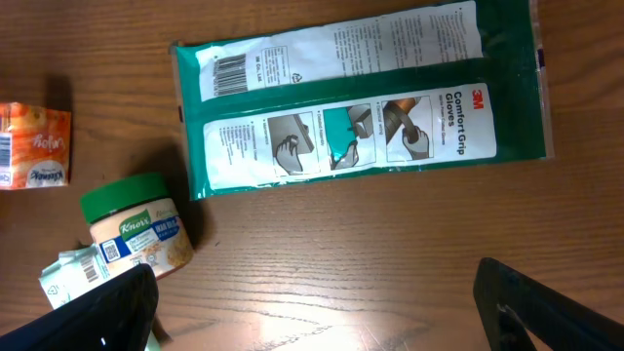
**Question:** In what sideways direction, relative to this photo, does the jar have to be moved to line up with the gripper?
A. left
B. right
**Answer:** B

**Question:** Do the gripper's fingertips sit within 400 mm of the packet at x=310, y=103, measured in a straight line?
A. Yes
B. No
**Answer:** A

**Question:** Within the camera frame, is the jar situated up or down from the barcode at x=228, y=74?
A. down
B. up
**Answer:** A

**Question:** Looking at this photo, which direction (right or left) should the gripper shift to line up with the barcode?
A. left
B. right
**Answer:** A

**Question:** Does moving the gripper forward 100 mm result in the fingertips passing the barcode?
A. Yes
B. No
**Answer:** B

